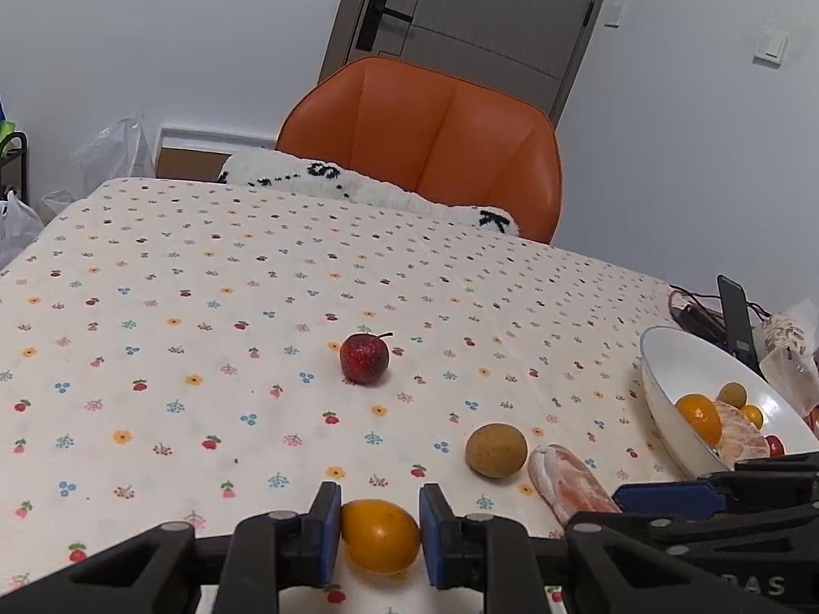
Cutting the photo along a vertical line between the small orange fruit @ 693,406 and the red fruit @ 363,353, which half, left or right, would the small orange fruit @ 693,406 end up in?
Right.
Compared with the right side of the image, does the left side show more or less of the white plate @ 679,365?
Less.
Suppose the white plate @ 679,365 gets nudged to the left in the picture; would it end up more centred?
Yes.
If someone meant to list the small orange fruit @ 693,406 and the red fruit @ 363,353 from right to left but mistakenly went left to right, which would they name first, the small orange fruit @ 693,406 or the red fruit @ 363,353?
The red fruit.
